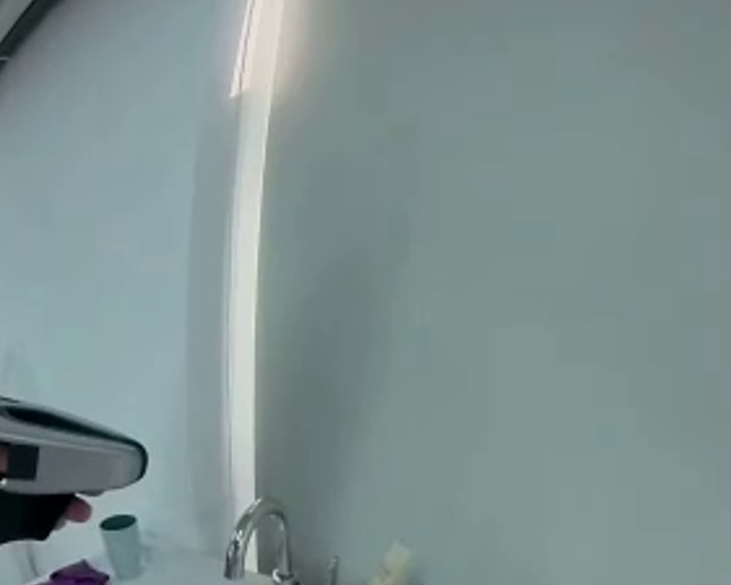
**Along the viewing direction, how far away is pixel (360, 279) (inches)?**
about 28.1 inches

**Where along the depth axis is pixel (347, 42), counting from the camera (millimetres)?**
about 798 millimetres

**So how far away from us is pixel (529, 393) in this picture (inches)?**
about 22.5 inches

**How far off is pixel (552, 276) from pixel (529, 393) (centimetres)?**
about 18.7 centimetres

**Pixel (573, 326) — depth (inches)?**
about 22.0 inches

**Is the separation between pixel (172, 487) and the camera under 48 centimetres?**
nope

